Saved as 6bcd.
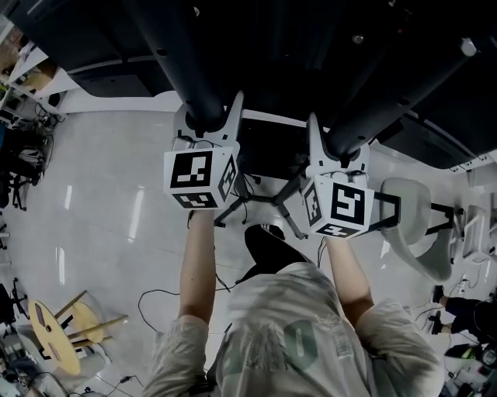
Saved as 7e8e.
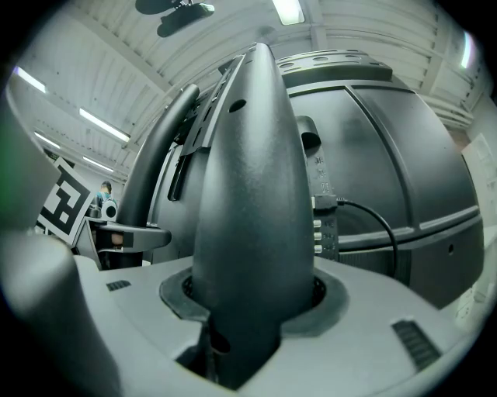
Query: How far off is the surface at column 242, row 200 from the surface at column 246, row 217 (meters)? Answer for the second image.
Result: ~0.01 m
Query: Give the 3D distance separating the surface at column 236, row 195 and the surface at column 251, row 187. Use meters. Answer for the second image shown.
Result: ~0.01 m
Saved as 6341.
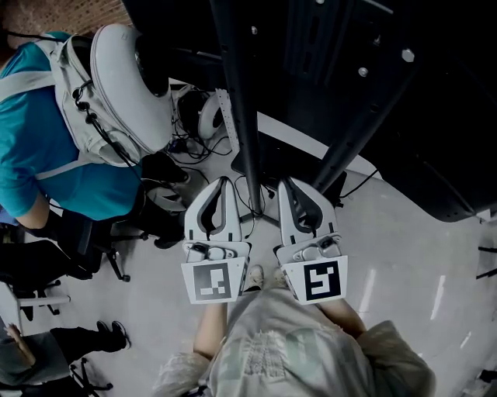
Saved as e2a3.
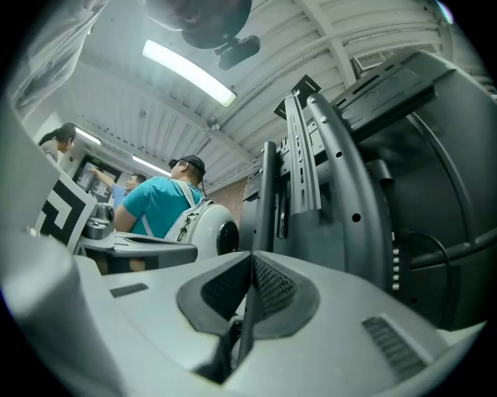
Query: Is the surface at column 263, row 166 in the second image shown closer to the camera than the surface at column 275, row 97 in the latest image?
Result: yes
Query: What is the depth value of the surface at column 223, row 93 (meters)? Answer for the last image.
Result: ~0.95 m
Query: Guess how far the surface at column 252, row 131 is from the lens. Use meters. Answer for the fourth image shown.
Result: ~1.84 m
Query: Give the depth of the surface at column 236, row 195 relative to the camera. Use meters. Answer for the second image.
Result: ~0.06 m
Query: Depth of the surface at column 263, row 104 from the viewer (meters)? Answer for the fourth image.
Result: ~1.37 m
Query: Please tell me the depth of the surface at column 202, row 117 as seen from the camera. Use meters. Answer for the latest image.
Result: ~1.59 m
